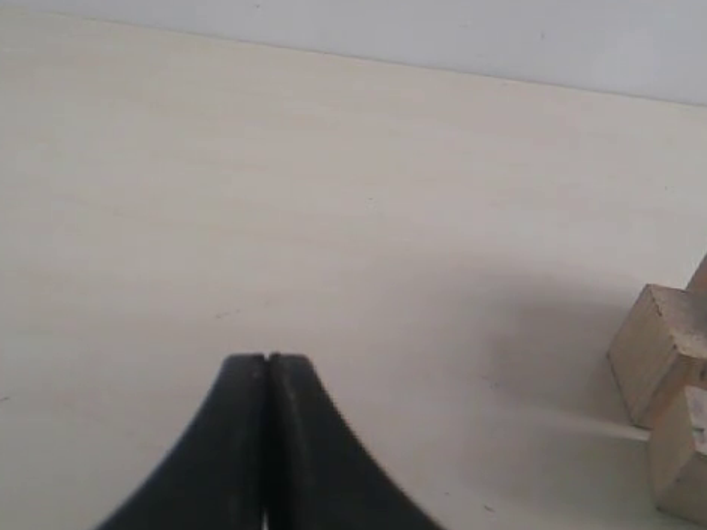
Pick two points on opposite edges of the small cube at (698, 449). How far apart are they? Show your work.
Actual size ~ 5.5 cm
Edges: (698, 389), (698, 523)
Size in pixels = 523 - 389 = 134 px
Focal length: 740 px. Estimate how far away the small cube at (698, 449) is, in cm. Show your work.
Distance from the camera = focal length * actual size / size in pixels = 740 * 5.5 / 134 = 30.4 cm
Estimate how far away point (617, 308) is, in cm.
42.7
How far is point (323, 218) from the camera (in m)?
0.47
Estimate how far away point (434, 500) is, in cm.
30.9
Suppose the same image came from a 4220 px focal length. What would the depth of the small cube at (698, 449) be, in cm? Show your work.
Distance from the camera = focal length * actual size / size in pixels = 4220 * 5.5 / 134 = 173.2 cm
